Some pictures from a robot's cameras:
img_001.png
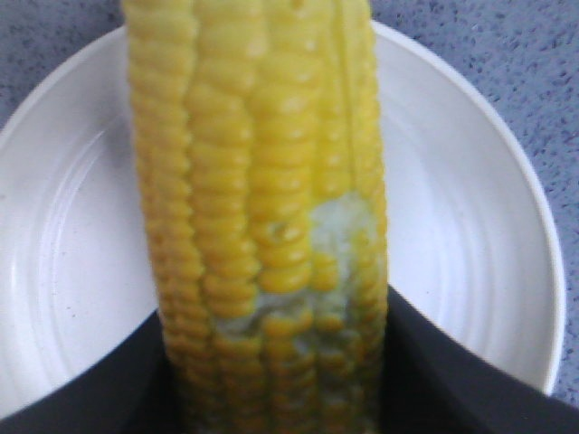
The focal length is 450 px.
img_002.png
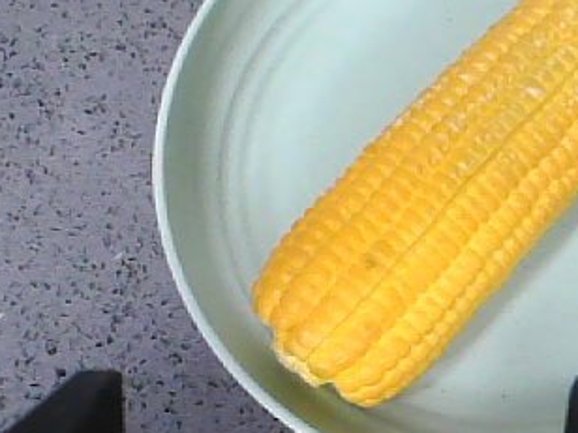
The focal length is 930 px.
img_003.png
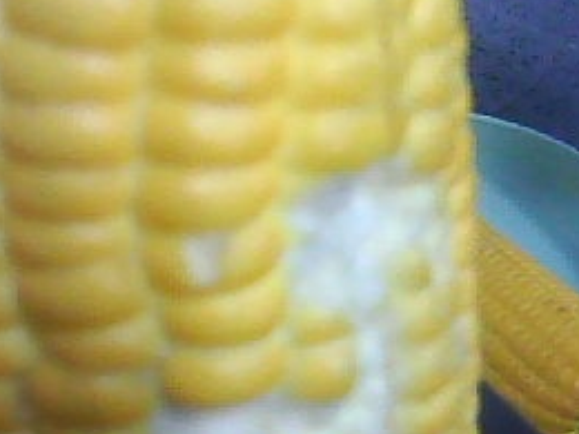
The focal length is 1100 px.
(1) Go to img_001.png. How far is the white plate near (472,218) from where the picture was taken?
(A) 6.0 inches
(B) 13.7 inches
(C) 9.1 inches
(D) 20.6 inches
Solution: (A) 6.0 inches
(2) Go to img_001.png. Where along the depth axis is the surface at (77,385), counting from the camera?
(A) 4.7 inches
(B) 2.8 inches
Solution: (B) 2.8 inches
